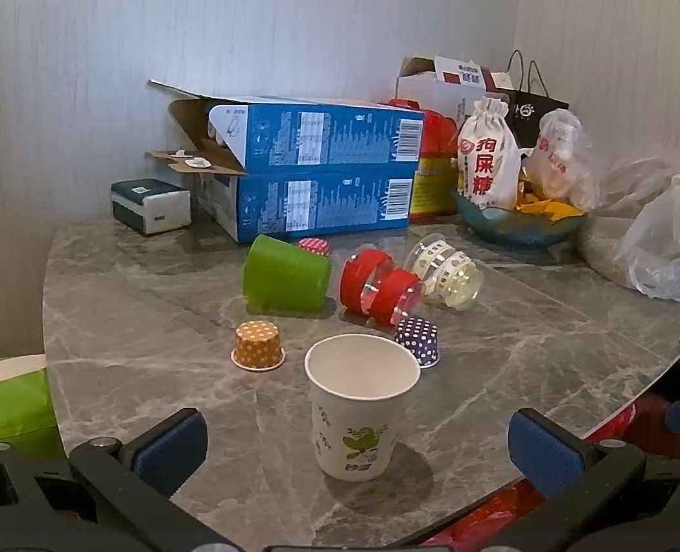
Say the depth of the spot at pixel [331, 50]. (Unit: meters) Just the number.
0.889
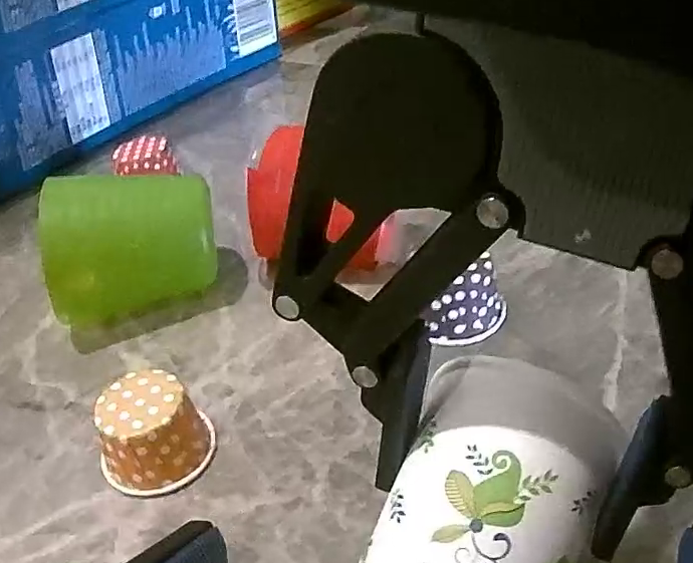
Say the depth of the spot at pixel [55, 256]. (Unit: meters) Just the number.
0.313
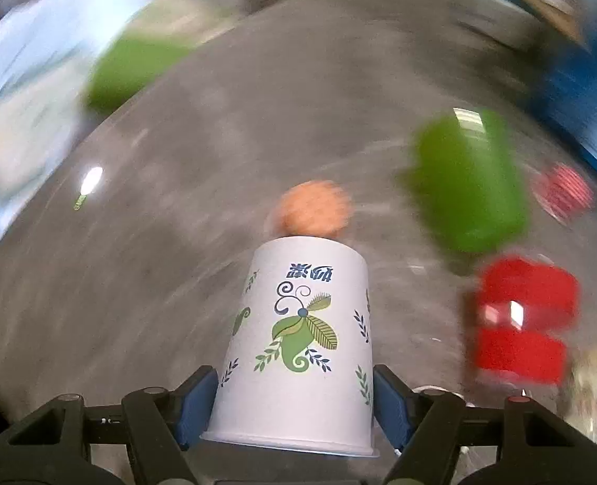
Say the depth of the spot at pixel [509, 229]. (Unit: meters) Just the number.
0.209
